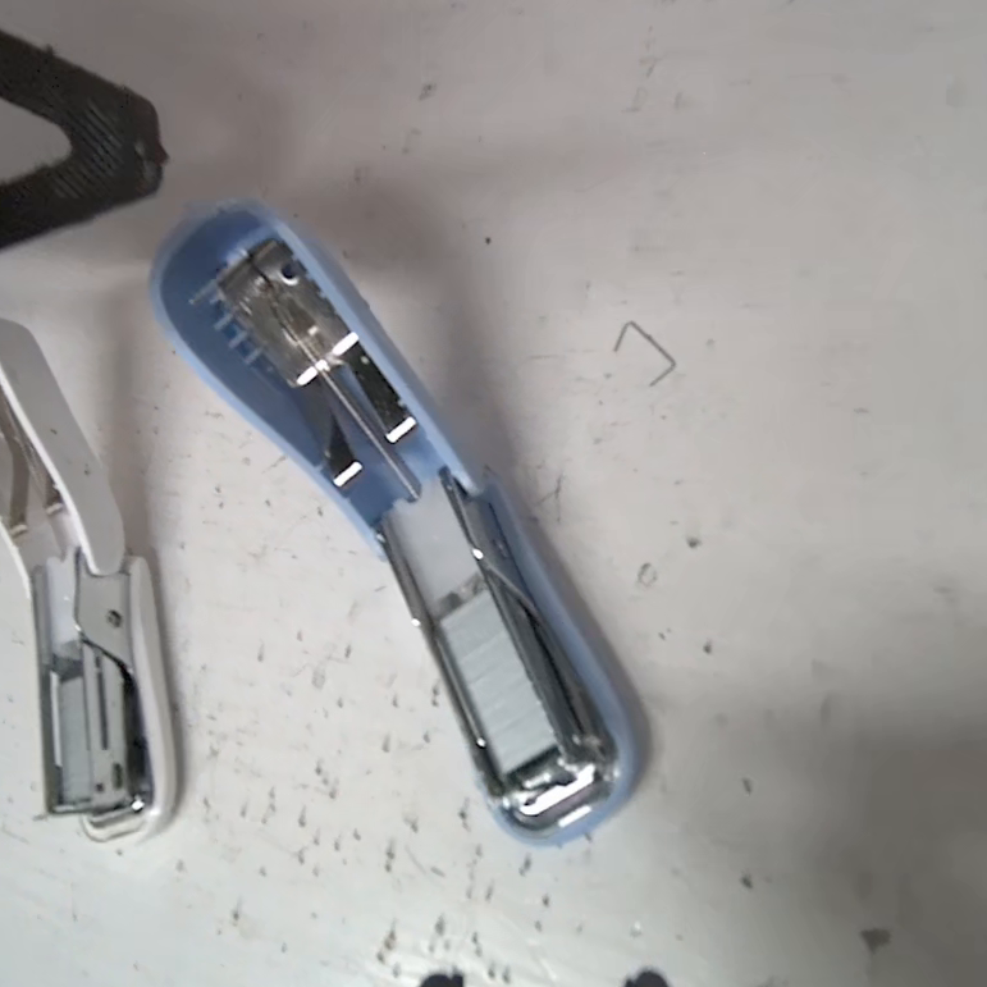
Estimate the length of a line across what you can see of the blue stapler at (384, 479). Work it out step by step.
True size ≈ 10.7 cm
Edges: (201, 211), (610, 811)
Size in the image = √((610 - 201)² + (811 - 211)²) = 726 px
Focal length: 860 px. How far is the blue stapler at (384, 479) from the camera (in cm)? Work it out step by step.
Distance from the camera = focal length · true size / size in the image = 860 · 10.7 / 726 = 12.7 cm
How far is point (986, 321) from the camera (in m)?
0.128
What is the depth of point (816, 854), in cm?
12.7
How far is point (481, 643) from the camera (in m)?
0.140
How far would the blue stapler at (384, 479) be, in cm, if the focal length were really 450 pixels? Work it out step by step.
Distance from the camera = focal length · true size / size in the image = 450 · 10.7 / 726 = 6.6 cm
